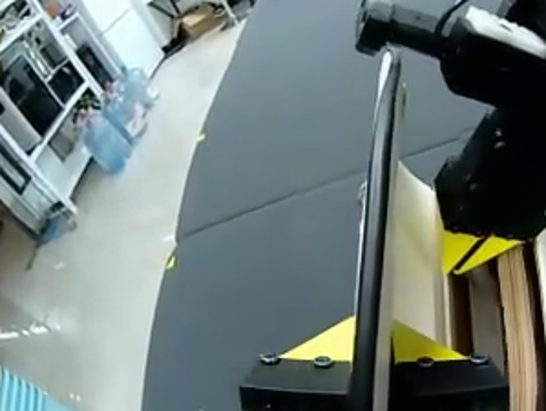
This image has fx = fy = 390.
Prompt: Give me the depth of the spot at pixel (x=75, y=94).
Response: About 3.29 m

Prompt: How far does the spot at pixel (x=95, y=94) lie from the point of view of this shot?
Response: About 3.45 m

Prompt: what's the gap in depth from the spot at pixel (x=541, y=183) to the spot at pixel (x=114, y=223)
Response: About 2.45 m

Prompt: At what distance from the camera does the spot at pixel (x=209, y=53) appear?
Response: About 3.92 m

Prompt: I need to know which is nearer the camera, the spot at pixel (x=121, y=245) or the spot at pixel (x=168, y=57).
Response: The spot at pixel (x=121, y=245)

